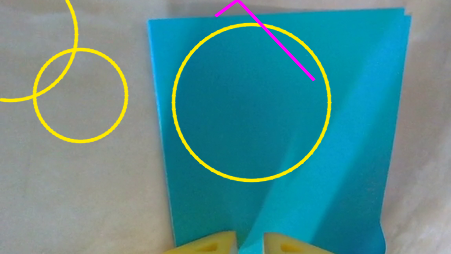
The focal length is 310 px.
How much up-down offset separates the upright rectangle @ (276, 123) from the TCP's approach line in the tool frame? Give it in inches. 1.4 up
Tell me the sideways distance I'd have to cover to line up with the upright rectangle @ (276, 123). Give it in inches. 0.3 to the right
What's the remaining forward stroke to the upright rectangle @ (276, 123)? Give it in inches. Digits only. 0.5
